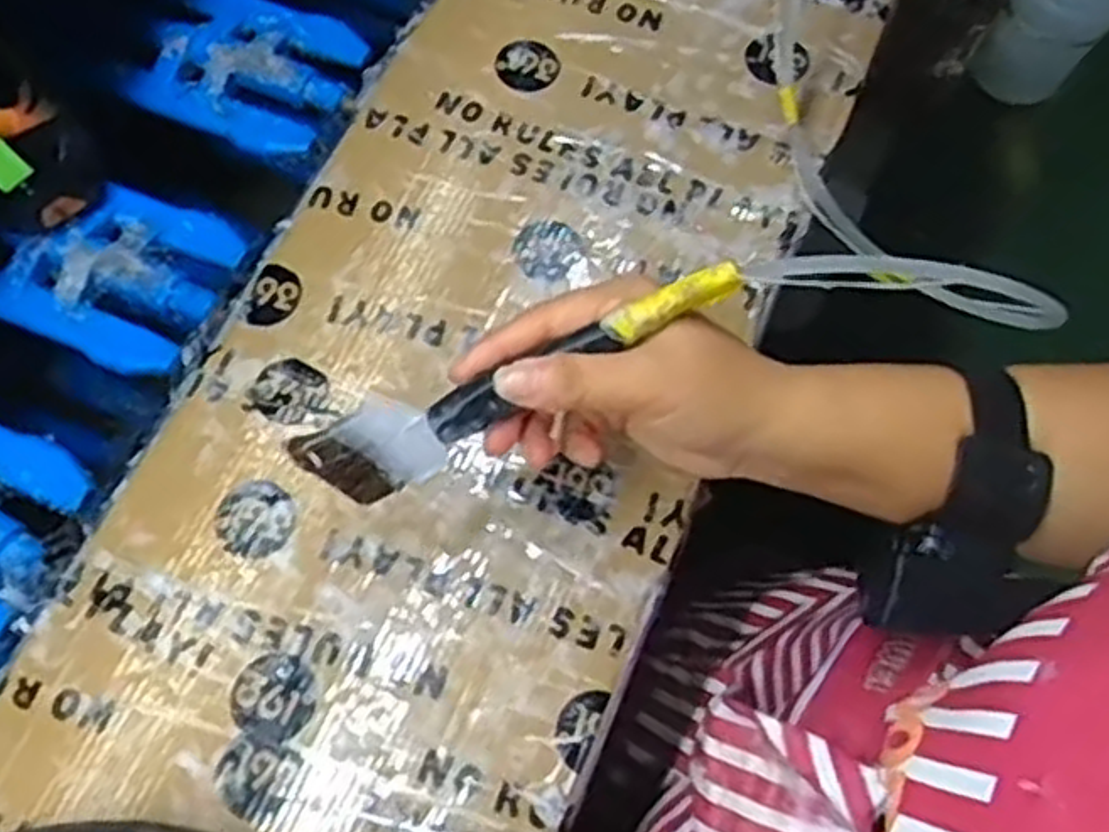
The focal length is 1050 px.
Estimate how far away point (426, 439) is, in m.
0.39
